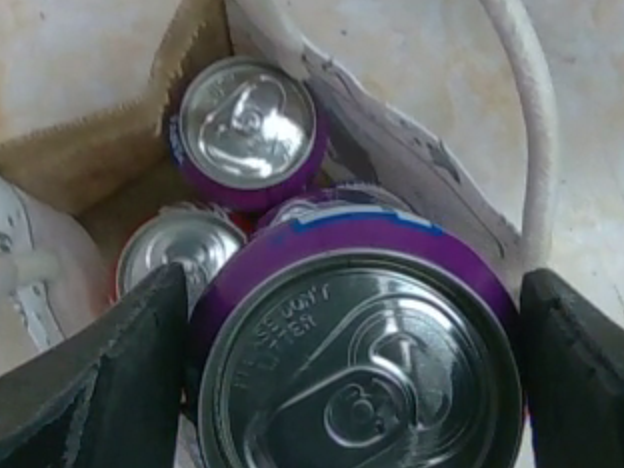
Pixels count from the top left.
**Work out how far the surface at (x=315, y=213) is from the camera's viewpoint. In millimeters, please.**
It's roughly 135 millimeters from the lens.

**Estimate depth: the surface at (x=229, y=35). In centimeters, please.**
The camera is 33.5 centimeters from the surface at (x=229, y=35).

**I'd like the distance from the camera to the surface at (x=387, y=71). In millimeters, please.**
The surface at (x=387, y=71) sits about 438 millimeters away.

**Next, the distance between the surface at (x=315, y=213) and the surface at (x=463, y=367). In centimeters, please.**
It's about 3.6 centimeters.

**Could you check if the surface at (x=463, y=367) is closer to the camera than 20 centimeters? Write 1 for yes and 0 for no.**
1

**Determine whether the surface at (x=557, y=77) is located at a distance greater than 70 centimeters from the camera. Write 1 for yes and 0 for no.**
0

